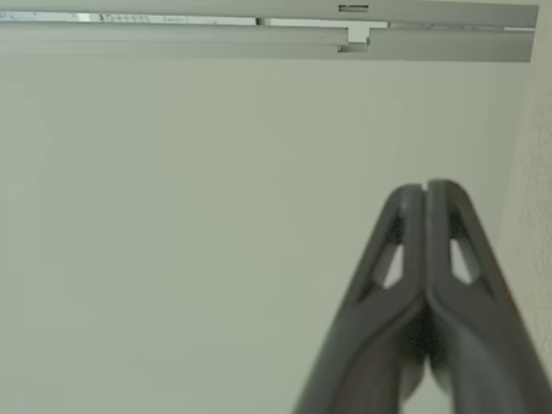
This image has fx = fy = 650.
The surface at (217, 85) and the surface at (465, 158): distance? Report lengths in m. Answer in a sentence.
The actual distance between the surface at (217, 85) and the surface at (465, 158) is close to 0.324 m.

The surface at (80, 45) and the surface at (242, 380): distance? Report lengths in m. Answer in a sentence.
The actual distance between the surface at (80, 45) and the surface at (242, 380) is close to 0.555 m.

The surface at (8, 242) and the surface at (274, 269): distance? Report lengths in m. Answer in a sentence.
The actual distance between the surface at (8, 242) and the surface at (274, 269) is close to 0.339 m.

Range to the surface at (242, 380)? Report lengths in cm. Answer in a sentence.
The surface at (242, 380) is at a depth of 105.2 cm.

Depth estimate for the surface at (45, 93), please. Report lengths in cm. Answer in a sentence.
The surface at (45, 93) sits 80.4 cm from the camera.

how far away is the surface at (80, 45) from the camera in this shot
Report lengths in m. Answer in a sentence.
The surface at (80, 45) sits 0.764 m from the camera.

